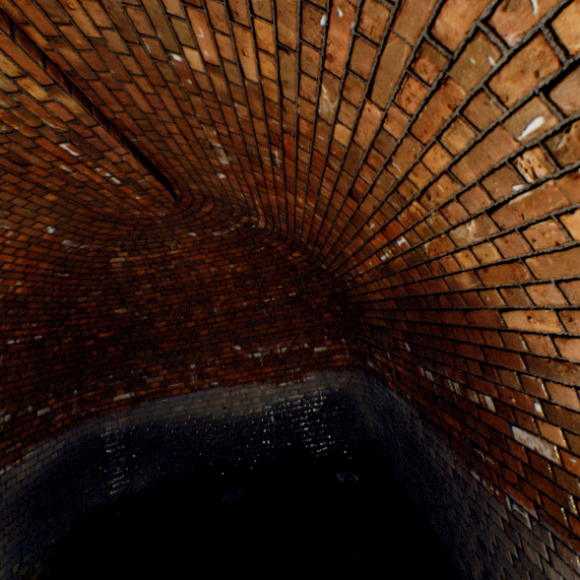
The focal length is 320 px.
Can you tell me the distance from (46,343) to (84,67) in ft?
13.1

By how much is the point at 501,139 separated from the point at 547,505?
1542 millimetres

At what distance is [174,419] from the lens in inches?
213

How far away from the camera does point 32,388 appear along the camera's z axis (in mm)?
4129

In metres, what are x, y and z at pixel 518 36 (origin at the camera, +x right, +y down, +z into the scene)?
(0.46, -0.51, 0.63)

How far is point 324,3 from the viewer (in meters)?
0.85

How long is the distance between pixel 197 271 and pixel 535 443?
4.35 meters

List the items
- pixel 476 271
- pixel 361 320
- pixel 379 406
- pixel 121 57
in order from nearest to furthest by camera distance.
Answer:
1. pixel 476 271
2. pixel 121 57
3. pixel 361 320
4. pixel 379 406

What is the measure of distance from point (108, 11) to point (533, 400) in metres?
2.30

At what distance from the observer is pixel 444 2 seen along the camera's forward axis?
67cm

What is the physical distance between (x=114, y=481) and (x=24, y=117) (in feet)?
18.3

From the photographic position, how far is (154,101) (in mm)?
1779

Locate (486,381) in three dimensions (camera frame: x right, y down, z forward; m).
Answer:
(0.97, 0.45, 1.59)

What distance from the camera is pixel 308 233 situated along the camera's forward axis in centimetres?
324

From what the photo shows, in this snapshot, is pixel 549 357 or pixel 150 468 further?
pixel 150 468

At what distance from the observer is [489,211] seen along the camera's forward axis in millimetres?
1011

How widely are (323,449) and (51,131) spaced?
5.45 metres

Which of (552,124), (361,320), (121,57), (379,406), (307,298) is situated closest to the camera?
(552,124)

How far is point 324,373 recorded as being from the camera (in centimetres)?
541

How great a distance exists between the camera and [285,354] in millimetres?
5433

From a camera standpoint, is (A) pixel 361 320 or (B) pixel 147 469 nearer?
(A) pixel 361 320

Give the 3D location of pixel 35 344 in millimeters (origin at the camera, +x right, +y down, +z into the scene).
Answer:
(-3319, 706, 4077)

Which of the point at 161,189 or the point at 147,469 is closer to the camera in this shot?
the point at 161,189
